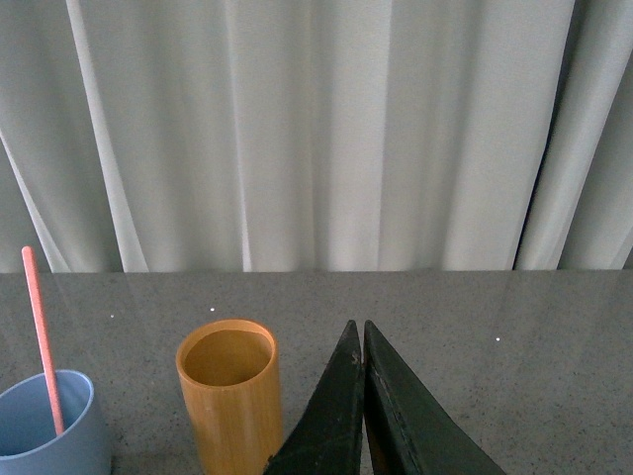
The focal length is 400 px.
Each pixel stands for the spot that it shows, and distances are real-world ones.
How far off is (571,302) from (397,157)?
34.0 cm

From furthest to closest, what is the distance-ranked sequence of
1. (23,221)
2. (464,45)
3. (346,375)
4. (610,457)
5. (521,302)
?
1. (23,221)
2. (521,302)
3. (464,45)
4. (610,457)
5. (346,375)

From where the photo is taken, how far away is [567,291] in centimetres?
60.5

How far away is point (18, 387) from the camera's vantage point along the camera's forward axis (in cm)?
31.0

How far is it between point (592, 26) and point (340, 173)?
0.367 m

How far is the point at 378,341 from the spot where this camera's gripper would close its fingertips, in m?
0.013

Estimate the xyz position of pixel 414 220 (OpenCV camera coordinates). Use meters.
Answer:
(0.155, -0.035, 0.623)

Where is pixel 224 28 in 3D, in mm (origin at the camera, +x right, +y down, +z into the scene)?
(-113, -261, 477)

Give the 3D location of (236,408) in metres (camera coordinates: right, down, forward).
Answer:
(-0.060, 0.123, 0.292)

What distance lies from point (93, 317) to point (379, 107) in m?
0.497

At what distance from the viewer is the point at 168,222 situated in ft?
2.033

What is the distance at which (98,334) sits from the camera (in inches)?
20.87

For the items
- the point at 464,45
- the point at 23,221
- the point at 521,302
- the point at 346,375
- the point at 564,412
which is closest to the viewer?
the point at 346,375

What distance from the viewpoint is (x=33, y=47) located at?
0.495 m

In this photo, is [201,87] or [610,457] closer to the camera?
[610,457]

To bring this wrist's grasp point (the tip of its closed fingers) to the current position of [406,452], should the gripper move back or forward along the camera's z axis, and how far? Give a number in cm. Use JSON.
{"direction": "back", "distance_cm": 3.8}

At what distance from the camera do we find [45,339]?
32.3cm

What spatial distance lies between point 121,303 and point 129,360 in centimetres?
13.0

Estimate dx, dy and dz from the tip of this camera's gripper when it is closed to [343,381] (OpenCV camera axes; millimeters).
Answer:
(-3, 4, -25)

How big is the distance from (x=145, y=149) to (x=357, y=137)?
0.976 feet

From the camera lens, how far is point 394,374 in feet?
0.255

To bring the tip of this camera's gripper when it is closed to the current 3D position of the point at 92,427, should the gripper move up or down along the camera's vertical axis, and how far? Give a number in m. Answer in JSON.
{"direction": "down", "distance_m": 0.127}

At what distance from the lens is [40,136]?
541 mm

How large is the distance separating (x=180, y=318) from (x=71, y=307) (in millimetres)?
173

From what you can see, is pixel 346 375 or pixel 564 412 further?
pixel 564 412

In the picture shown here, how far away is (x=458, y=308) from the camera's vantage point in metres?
0.572

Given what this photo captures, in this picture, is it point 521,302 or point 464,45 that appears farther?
point 521,302
